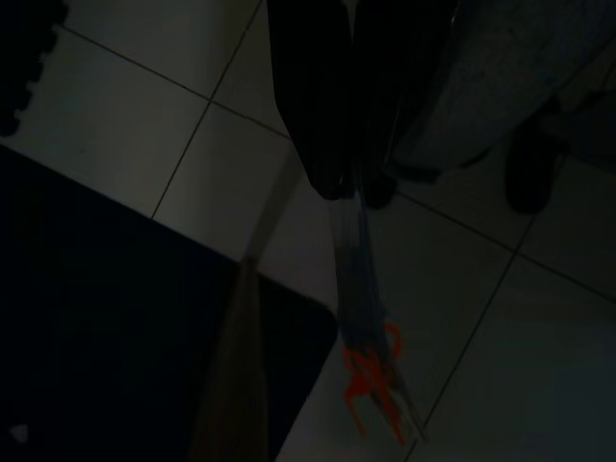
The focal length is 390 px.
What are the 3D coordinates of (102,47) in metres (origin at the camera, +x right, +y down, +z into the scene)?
(-0.373, -0.324, 0.703)

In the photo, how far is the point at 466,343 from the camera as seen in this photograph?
675 millimetres

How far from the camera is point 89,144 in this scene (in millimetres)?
694

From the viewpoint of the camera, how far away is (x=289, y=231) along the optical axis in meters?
0.688

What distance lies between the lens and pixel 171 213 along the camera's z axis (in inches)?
27.19

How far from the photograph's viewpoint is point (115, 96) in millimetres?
700

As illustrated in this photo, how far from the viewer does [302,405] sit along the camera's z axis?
692 mm

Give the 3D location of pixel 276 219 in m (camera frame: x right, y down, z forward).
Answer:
(-0.056, -0.011, 0.689)

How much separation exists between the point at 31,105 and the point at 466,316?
33.70 inches

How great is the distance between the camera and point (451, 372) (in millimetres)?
674

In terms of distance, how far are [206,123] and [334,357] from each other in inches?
18.71

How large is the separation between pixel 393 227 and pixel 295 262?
7.09 inches

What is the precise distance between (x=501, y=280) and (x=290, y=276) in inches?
14.51

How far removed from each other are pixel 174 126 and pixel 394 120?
2.295 feet

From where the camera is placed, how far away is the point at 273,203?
2.266 ft

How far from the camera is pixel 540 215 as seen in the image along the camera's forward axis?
0.686 meters

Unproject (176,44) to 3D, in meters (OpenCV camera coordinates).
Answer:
(-0.239, -0.329, 0.704)

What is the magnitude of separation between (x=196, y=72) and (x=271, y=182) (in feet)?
0.794
